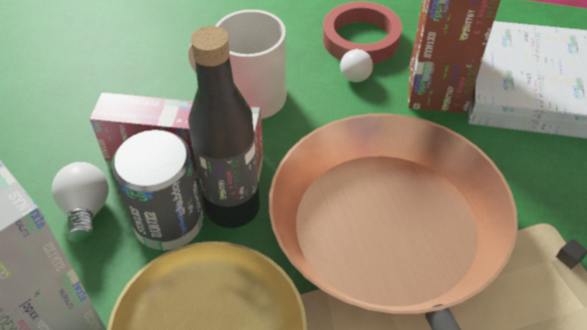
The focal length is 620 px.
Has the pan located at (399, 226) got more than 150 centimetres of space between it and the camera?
no
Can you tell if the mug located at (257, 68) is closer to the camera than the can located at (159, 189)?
no
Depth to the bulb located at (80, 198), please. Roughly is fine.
about 62 centimetres
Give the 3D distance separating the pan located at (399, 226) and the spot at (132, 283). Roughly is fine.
about 28 centimetres
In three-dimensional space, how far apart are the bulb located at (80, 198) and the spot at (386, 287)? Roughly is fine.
about 32 centimetres
